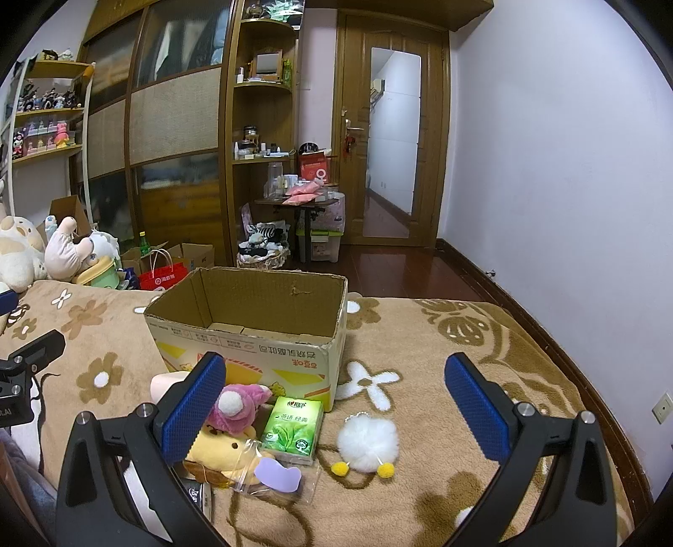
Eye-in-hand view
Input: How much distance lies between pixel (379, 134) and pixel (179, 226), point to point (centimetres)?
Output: 155.6 cm
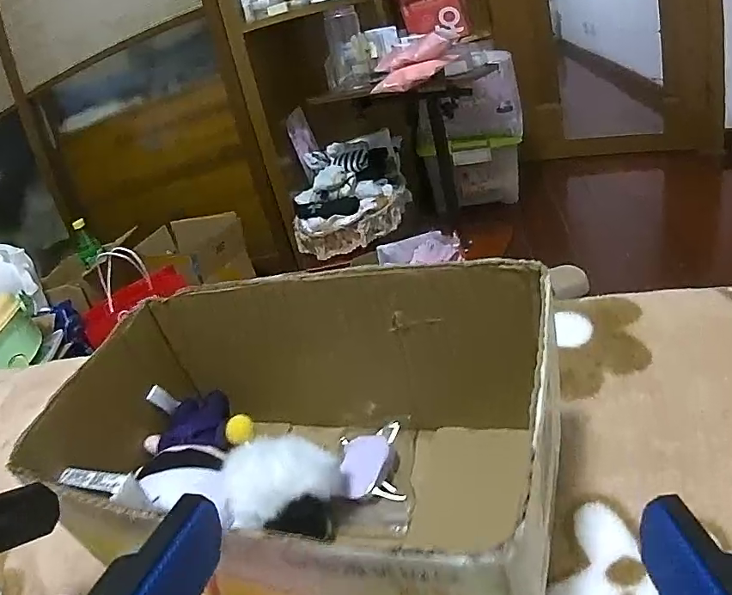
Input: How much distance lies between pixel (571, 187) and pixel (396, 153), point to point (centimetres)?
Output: 60.4 cm
